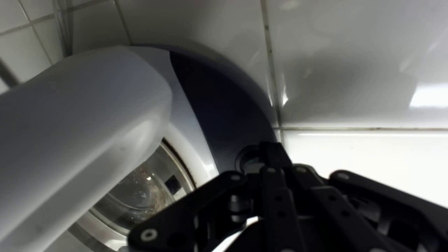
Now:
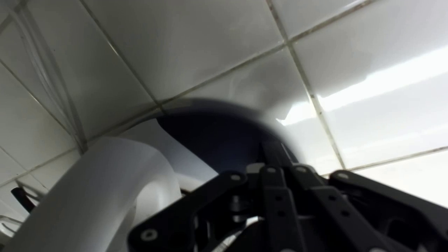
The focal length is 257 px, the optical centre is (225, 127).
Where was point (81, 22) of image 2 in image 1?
out of view
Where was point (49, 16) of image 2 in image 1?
out of view
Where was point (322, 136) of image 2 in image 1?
[264, 80]
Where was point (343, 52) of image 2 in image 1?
out of view
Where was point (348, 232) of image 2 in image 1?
on the gripper
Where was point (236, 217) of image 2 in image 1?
on the gripper
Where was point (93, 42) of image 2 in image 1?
out of view
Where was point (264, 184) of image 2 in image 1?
on the gripper
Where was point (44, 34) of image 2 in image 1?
out of view
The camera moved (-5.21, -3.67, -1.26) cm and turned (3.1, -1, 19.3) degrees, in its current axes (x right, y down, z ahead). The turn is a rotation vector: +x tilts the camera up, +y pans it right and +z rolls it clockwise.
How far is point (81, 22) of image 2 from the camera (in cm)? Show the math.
Match in image 1: out of view, so can't triangulate
Depth ≈ 18.3 cm
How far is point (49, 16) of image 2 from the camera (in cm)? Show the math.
Match in image 1: out of view, so can't triangulate
Depth ≈ 18.7 cm
